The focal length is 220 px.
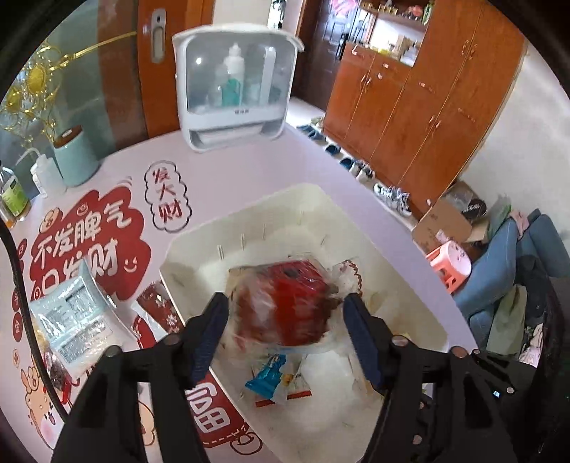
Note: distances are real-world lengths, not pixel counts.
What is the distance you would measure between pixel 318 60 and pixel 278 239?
9.622ft

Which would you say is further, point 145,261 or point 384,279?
point 145,261

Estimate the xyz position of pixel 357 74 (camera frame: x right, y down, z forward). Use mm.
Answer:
(634, -1418, 1388)

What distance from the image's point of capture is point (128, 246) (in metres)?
0.301

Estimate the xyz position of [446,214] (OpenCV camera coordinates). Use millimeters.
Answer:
(1065, -176, 1138)

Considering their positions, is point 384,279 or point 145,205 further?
point 145,205

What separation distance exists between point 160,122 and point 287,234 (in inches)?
19.33

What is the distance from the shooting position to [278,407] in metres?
0.210

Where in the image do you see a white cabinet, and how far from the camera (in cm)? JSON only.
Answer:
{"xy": [235, 85], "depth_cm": 38.0}

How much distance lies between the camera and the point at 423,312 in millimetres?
231

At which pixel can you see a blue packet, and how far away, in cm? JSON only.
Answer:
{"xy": [267, 374], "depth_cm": 20.4}

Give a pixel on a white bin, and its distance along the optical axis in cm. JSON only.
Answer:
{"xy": [249, 213], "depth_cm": 28.1}

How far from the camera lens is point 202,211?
36.6 cm

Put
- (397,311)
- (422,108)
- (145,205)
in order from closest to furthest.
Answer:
(397,311) < (145,205) < (422,108)

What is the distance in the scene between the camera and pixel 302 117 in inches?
88.84

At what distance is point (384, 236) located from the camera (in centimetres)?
39.9

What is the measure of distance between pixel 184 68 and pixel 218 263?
1.194 ft

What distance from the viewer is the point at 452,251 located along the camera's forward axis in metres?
1.039

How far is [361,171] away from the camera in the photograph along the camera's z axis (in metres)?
1.659

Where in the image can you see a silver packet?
[71, 321]

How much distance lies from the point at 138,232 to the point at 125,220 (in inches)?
1.88

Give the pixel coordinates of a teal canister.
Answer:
(75, 156)
